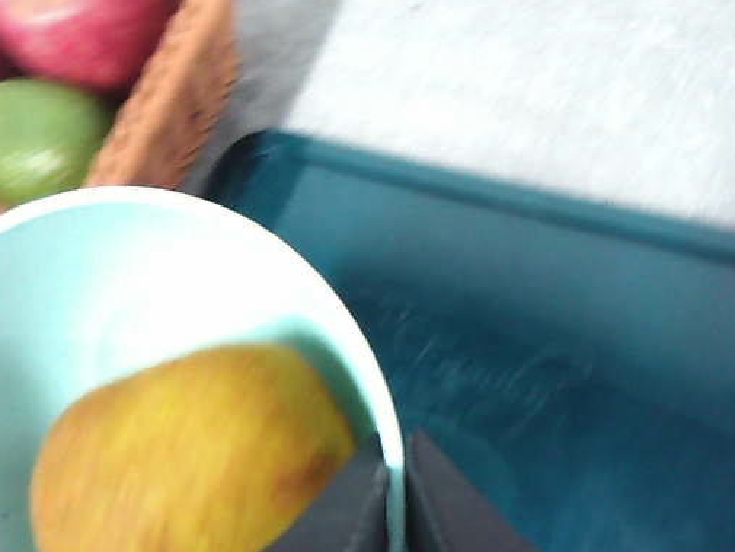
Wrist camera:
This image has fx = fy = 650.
Operator: Is the surface at 115,40 out past 0.2 metres from the camera? (yes/no)
Robot: yes
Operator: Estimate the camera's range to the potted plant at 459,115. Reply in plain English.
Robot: The camera can't see the potted plant from here.
Operator: Depth reading at the brownish-yellow fruit at 187,481? Reply in plain English.
Robot: I'd estimate 0.125 metres.
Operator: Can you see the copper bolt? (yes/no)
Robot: no
Operator: hey which is further back, the surface at 313,297 or the surface at 98,342
Reply in plain English.
Robot: I think the surface at 98,342.
